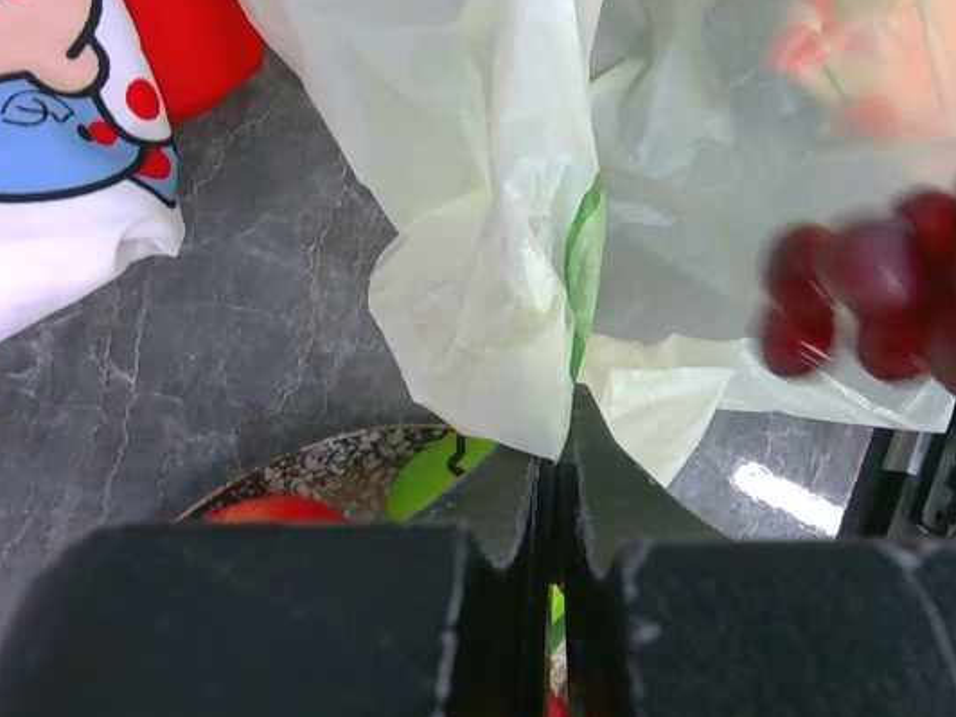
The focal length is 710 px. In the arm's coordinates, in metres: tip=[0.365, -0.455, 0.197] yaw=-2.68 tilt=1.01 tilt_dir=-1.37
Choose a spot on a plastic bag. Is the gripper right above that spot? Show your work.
Plastic bag: at (575, 211)
Where the gripper would land: (411, 383)
Error right in the picture ≈ -0.009 m (measured parallel to the ground, though from here the point appears right of the landing spot)
Error up in the picture ≈ 0.033 m
Picture right, in the arm's axes = (cos(yaw), sin(yaw)) = (cos(-2.68), sin(-2.68)) = (-0.895, -0.445)
Picture up, in the arm's axes = (-sin(yaw), cos(yaw)) = (0.445, -0.895)
Move = error right × picture right + error up × picture up = -0.009 × (-0.895, -0.445) + 0.033 × (0.445, -0.895) = (0.023, -0.026) m
New position = tip + move = (0.365, -0.455) + (0.023, -0.026) = (0.388, -0.481) m
Length of the move = √(0.023² + (-0.026)²) = 0.035 m
Lined up (within 0.02 m)? 0.035 ≥ 0.02, so no
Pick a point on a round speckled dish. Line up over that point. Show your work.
Round speckled dish: at (347, 471)
Where the gripper would land: (411, 383)
Error right in the picture ≈ -0.028 m
Error up in the picture ≈ -0.036 m
Picture right, in the arm's axes = (cos(yaw), sin(yaw)) = (cos(-2.68), sin(-2.68)) = (-0.895, -0.445)
Picture up, in the arm's axes = (-sin(yaw), cos(yaw)) = (0.445, -0.895)
Move = error right × picture right + error up × picture up = -0.028 × (-0.895, -0.445) + (-0.036) × (0.445, -0.895) = (0.009, 0.045) m
New position = tip + move = (0.365, -0.455) + (0.009, 0.045) = (0.374, -0.410) m
Length of the move = √(0.009² + 0.045²) = 0.046 m
Lined up before moving (within 0.02 m)? 0.046 ≥ 0.02, so no
